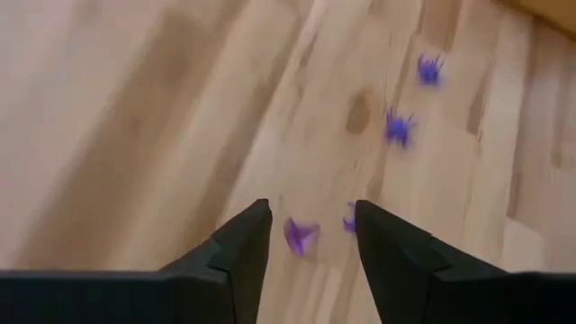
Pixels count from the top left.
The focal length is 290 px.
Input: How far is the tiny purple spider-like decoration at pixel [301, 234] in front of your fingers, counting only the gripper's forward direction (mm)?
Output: 66 mm
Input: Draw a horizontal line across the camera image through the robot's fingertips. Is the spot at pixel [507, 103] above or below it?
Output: above
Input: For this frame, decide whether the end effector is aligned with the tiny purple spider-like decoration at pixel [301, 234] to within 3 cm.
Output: nope
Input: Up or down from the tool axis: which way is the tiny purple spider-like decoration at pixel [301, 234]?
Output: down
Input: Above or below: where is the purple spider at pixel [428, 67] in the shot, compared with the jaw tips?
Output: above
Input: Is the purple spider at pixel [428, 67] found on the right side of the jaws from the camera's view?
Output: yep
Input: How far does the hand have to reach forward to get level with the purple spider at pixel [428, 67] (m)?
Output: 0.17 m
